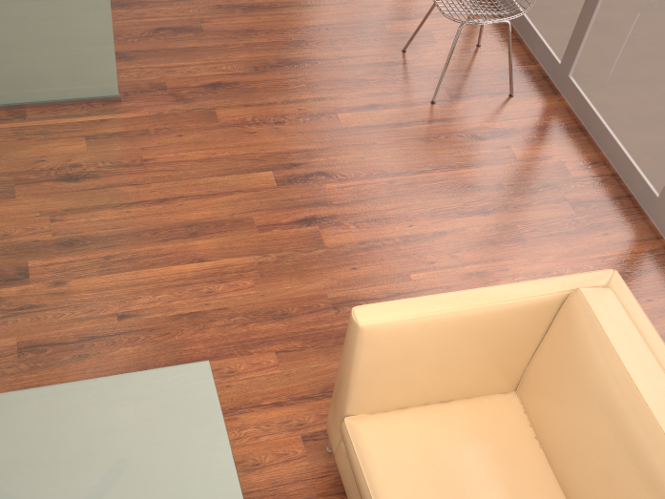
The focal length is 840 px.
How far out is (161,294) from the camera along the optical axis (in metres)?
3.32

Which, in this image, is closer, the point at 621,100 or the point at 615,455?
the point at 615,455

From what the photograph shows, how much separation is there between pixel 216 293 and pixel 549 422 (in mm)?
1443

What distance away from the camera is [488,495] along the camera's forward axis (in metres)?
2.41

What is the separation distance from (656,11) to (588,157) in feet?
2.41

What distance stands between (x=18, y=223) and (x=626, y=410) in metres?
2.49

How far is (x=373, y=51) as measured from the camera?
4.67m

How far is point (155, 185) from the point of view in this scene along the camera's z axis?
3.74 m

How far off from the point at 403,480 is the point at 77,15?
99.4 inches

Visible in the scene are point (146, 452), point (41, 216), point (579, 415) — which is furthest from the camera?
point (41, 216)

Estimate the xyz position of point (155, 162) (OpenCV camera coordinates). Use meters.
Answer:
(-0.80, -0.39, 3.85)

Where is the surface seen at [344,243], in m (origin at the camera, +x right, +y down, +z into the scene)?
(0.05, -0.02, 3.64)

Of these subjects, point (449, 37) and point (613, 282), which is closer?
point (613, 282)

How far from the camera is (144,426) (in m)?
2.27

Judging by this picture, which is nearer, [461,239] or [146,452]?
[146,452]

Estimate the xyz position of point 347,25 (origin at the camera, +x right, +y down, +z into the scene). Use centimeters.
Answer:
(8, -123, 481)

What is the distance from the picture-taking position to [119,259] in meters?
3.42

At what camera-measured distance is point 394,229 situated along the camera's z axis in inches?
147

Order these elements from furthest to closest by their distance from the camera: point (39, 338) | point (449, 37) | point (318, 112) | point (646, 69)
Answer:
point (449, 37), point (318, 112), point (646, 69), point (39, 338)

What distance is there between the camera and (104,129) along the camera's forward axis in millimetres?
3961

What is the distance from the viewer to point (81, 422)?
2.25m

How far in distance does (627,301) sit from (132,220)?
2047mm

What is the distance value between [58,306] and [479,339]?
5.44 feet
